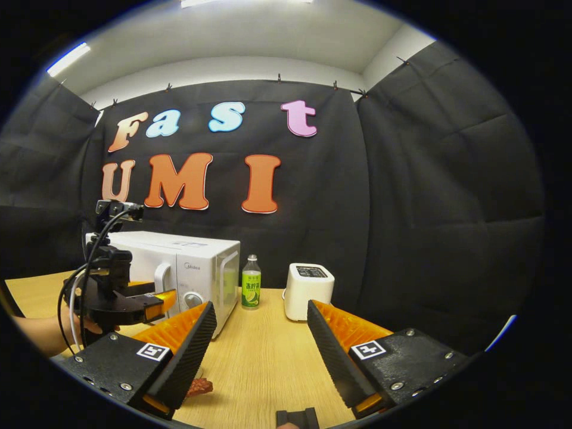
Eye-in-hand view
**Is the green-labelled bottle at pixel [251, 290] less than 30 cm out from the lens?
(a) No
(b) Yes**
a

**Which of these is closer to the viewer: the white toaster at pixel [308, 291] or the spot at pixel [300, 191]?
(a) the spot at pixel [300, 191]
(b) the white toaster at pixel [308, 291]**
b

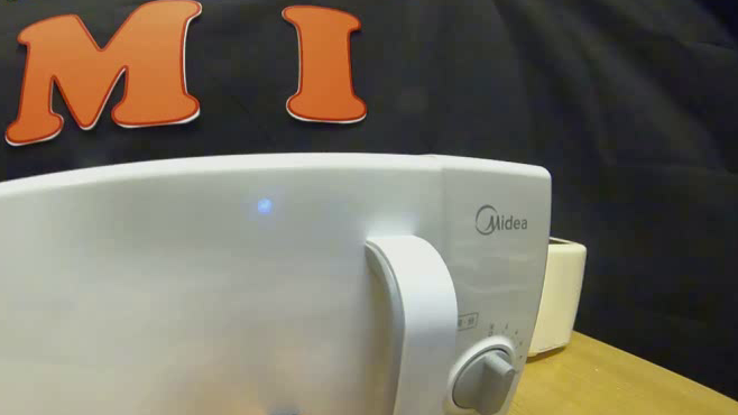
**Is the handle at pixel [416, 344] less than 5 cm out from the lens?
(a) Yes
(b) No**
b

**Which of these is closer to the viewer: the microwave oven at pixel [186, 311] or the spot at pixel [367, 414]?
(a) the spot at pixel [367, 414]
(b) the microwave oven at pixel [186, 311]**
b

